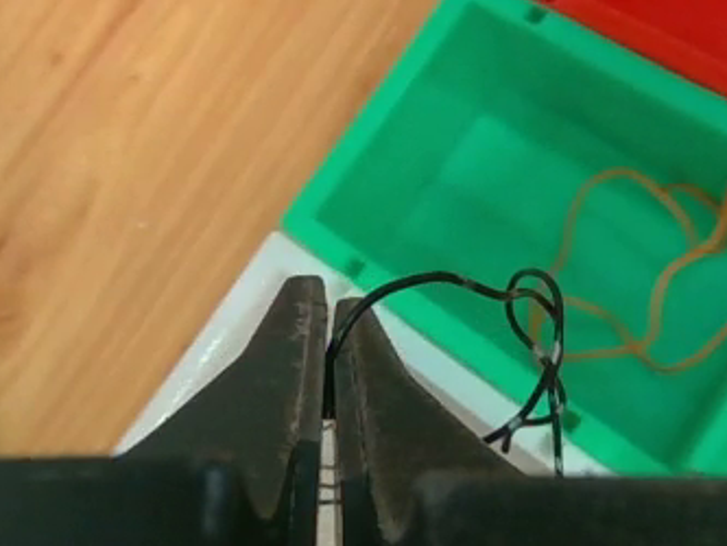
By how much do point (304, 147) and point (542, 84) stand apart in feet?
0.396

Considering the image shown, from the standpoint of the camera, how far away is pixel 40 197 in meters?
0.476

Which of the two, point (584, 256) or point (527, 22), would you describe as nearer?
point (527, 22)

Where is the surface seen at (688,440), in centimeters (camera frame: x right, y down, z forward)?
(12.0, 6.1, 35.7)

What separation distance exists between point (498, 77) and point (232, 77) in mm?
139

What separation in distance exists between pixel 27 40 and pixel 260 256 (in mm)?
244

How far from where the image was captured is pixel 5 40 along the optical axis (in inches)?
19.90

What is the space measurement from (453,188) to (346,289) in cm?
9.8

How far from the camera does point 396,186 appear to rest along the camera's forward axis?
0.387 m

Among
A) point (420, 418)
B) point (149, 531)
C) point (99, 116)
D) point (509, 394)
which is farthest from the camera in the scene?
point (99, 116)

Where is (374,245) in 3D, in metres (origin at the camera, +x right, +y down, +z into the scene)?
(0.004, -0.012, 0.403)

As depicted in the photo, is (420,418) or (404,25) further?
(404,25)

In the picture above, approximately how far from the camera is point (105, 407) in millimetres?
440

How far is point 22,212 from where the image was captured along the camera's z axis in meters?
0.477

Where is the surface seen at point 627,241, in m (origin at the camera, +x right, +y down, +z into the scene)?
(0.106, -0.013, 0.383)

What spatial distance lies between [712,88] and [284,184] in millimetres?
199

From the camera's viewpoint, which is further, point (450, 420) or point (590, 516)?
point (450, 420)

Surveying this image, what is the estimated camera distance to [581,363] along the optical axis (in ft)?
1.240

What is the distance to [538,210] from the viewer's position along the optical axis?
397mm

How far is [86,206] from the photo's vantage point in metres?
0.467

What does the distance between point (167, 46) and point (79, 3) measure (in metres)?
0.065

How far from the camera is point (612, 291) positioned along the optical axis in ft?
1.251

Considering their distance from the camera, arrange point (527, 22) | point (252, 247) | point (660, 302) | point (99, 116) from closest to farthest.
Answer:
1. point (527, 22)
2. point (660, 302)
3. point (252, 247)
4. point (99, 116)
